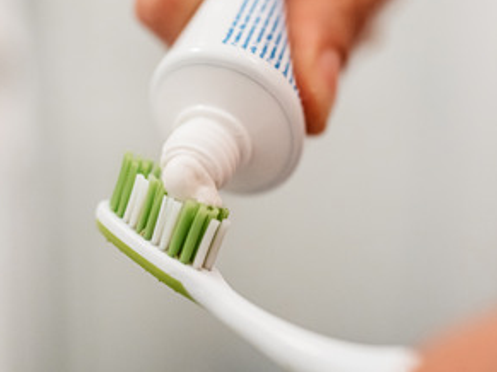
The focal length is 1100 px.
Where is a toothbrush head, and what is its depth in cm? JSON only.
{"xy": [161, 226], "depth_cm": 24.5}
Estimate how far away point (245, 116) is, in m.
0.249
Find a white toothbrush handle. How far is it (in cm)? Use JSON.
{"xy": [311, 348], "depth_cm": 23.6}
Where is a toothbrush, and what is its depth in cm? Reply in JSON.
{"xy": [195, 277], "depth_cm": 24.3}
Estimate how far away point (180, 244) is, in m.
0.242
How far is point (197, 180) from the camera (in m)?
0.242
